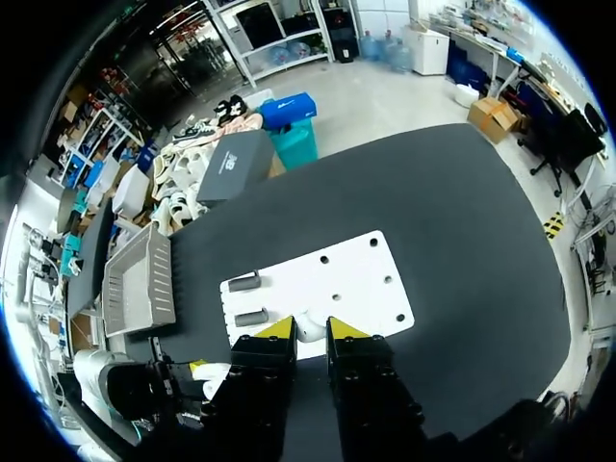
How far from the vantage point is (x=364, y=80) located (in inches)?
65.40

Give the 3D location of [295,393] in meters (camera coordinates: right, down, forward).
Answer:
(-0.026, 0.241, 0.258)

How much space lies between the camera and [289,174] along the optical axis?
1.311ft

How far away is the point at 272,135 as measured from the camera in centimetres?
114.9

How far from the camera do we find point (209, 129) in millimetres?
869

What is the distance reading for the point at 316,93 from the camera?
172.6 cm

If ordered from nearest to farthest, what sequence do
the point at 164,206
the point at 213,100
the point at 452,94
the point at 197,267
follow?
the point at 197,267, the point at 164,206, the point at 452,94, the point at 213,100

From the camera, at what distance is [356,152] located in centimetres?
37.9

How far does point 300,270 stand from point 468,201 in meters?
0.33

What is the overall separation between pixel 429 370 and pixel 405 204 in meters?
0.28

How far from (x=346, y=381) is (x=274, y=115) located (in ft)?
4.21

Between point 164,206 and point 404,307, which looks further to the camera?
point 164,206

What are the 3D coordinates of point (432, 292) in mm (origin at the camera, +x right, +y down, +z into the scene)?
(182, 76, 262)

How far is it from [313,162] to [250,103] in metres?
1.33

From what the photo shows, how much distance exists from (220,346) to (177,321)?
0.14m

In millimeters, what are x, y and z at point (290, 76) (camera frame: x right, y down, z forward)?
(-295, -2212, 2039)

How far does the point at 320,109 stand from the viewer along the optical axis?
1597mm

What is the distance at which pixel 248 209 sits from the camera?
39.5 centimetres

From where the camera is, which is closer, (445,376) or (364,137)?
(445,376)

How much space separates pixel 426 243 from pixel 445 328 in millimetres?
138

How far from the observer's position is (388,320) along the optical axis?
259 millimetres

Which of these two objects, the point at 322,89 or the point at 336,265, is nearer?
the point at 336,265

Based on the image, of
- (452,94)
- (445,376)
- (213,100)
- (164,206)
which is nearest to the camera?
(445,376)
